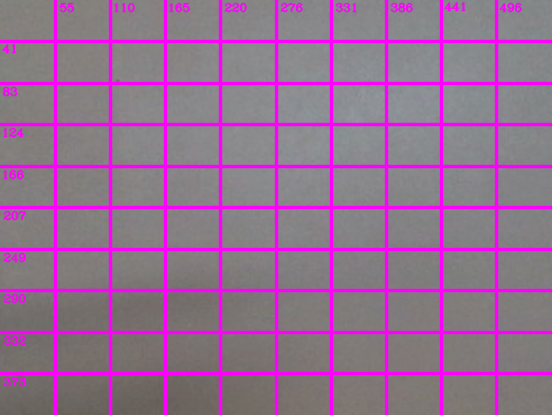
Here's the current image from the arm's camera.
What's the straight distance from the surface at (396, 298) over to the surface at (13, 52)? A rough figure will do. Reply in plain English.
approx 38 cm

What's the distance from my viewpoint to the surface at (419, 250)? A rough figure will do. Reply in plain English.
60 cm from the camera.

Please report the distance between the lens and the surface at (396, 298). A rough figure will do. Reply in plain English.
Close to 60 cm.

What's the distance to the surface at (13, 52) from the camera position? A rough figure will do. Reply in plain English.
Estimated at 58 cm.

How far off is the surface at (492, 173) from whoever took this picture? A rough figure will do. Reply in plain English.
Roughly 60 cm from the viewpoint.

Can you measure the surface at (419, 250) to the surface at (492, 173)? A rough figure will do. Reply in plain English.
They're about 9 cm apart.

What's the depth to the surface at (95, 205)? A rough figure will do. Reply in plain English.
Roughly 59 cm from the viewpoint.

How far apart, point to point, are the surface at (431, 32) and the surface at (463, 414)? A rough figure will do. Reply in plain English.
Somewhere around 33 cm.

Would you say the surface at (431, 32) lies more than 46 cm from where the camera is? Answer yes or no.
Yes.

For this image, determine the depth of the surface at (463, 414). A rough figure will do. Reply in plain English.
Estimated at 60 cm.

